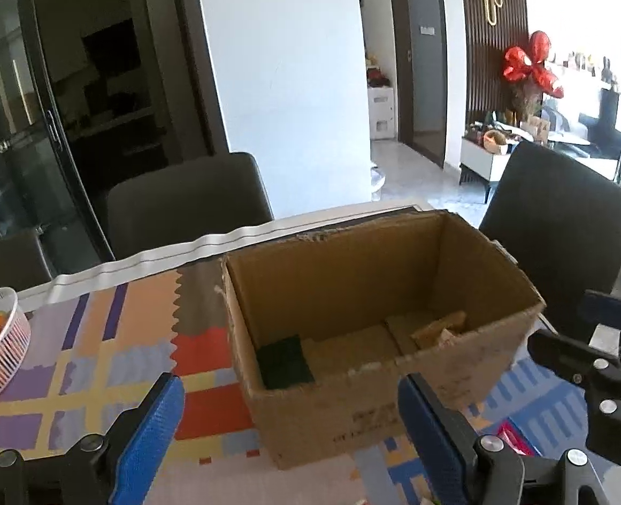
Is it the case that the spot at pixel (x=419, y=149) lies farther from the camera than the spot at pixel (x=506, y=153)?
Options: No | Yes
Yes
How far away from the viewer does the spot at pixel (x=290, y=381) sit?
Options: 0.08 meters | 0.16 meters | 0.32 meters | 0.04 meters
0.32 meters
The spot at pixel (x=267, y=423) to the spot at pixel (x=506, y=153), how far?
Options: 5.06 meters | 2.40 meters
2.40 meters
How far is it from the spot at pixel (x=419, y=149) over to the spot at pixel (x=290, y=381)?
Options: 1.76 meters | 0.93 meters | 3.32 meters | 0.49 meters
3.32 meters
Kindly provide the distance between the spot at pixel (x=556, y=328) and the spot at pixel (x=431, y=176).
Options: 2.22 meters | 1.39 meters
2.22 meters
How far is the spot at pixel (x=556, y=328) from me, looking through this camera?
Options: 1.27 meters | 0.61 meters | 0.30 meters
0.61 meters
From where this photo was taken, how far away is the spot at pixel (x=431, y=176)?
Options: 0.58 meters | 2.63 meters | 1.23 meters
2.63 meters
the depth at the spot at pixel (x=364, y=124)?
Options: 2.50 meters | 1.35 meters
1.35 meters
